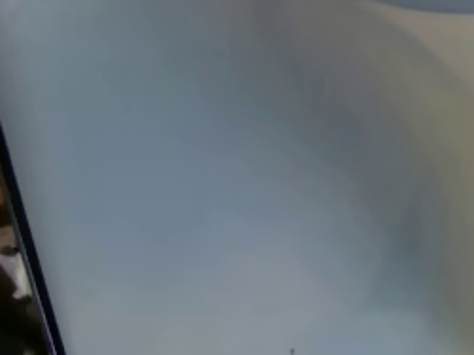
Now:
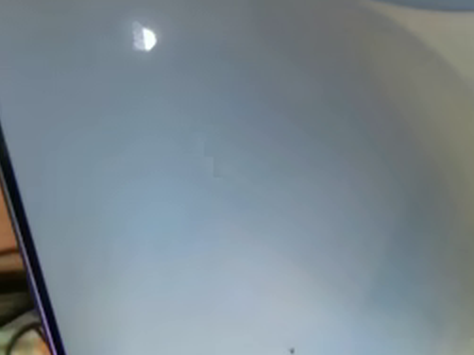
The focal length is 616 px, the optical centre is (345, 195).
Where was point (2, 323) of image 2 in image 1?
out of view
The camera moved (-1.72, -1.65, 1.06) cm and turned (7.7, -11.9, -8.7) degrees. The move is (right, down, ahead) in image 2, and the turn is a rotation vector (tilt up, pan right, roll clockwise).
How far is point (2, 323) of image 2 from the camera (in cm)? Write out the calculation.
Same point in image 1: out of view, so can't triangulate
Estimated depth: about 50.5 cm
